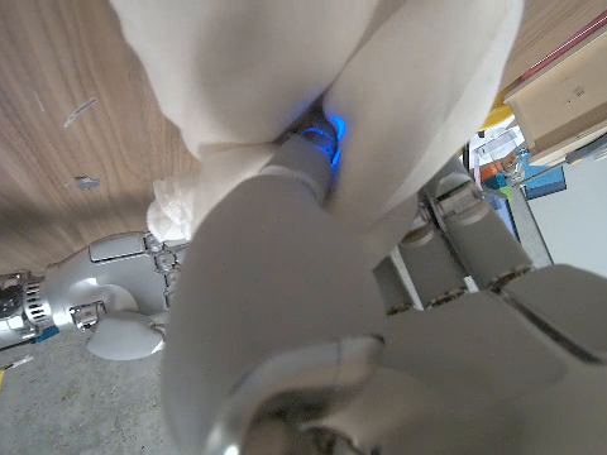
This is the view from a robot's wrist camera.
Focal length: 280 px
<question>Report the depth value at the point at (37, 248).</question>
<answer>around 39.7 cm</answer>
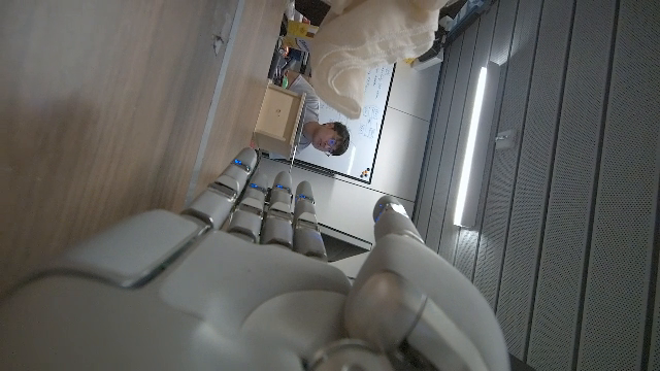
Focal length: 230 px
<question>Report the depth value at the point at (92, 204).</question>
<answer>around 12.6 cm</answer>
